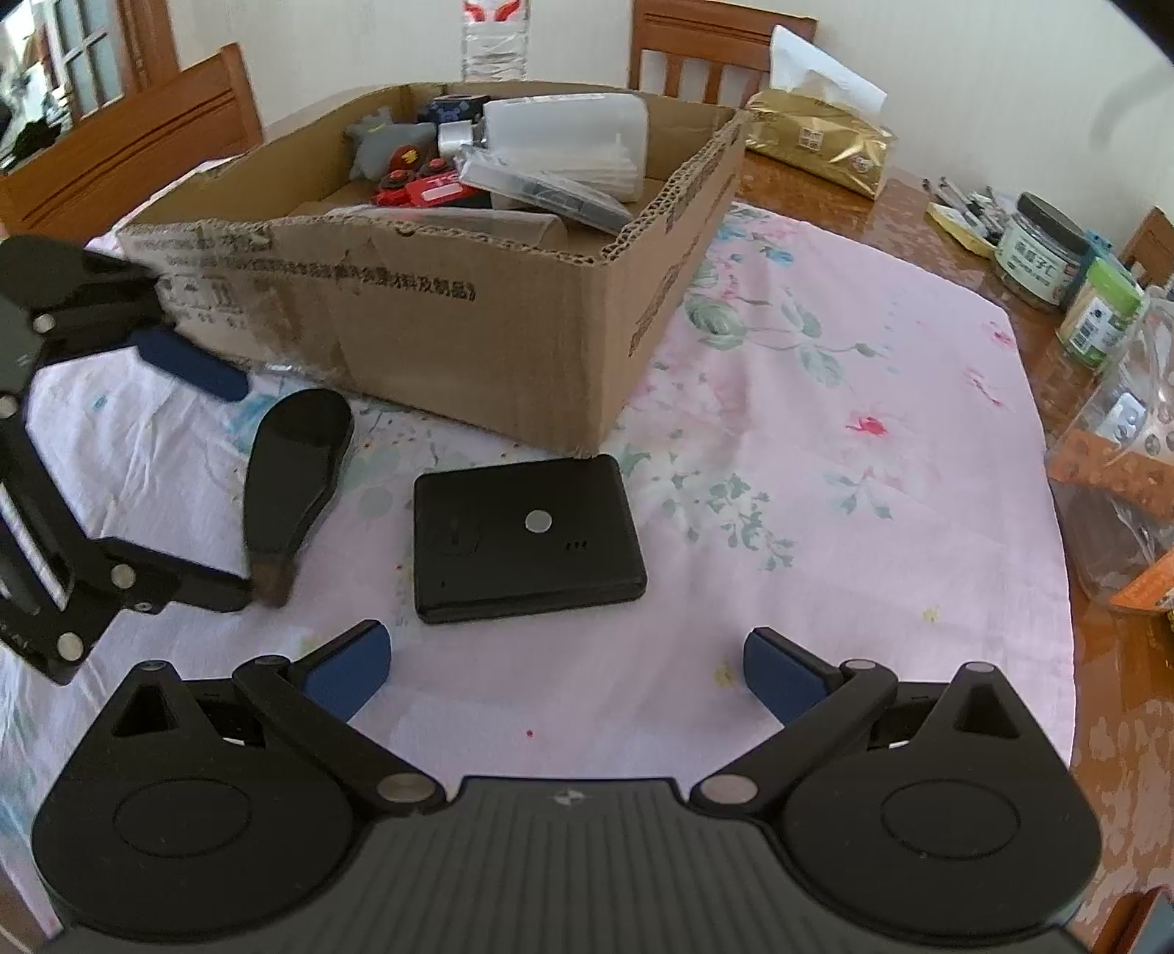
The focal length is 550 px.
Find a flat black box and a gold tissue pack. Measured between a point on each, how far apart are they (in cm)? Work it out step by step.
Flat black box: pixel (524, 535), depth ≈ 16.0 cm
Gold tissue pack: pixel (821, 147), depth ≈ 34.8 cm
Gap in the image plane ≈ 37.8 cm
Depth gap = 34.8 − 16.0 = 18.8 cm
Total distance = √(gap in the image plane² + depth gap²) = √(37.8² + 18.8²) = 42.2 cm
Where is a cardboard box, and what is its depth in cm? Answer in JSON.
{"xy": [469, 323], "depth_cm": 14.6}
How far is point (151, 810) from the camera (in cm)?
3.8
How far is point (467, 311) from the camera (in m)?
0.142
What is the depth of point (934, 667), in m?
0.142
